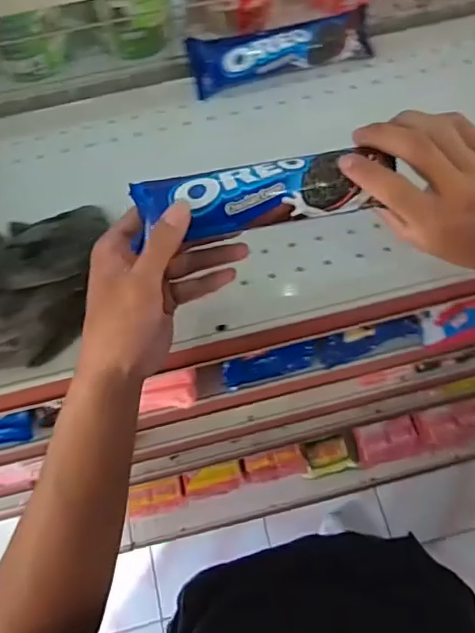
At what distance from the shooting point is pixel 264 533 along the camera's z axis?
1.386 meters

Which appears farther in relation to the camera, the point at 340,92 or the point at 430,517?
the point at 430,517

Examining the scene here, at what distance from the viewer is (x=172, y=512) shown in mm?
1217

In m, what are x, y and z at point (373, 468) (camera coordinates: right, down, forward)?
(0.304, 0.338, 1.217)

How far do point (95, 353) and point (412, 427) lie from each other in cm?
95.0

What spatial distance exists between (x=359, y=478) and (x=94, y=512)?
950mm

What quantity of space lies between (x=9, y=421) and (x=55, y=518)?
0.267m

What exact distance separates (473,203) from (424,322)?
0.286m

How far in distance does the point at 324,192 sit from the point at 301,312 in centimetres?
15.2

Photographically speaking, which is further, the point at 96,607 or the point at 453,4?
the point at 453,4

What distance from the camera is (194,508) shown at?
1216mm

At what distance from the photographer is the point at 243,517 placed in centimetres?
129.6

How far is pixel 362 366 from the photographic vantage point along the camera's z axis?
63.9 cm

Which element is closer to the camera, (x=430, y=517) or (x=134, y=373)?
(x=134, y=373)

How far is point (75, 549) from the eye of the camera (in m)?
0.390

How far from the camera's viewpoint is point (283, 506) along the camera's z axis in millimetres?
1294

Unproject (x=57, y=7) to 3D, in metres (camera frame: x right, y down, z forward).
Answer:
(-0.178, -0.306, 0.523)

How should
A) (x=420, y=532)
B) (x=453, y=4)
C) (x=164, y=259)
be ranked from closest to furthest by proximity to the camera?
(x=164, y=259) < (x=453, y=4) < (x=420, y=532)

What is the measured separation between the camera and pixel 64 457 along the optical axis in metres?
0.376

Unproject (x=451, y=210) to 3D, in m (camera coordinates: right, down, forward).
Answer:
(0.134, -0.066, 0.331)

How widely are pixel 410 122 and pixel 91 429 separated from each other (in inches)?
11.51

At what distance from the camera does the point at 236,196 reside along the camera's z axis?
1.130 ft

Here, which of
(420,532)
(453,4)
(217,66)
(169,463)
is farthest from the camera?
(420,532)
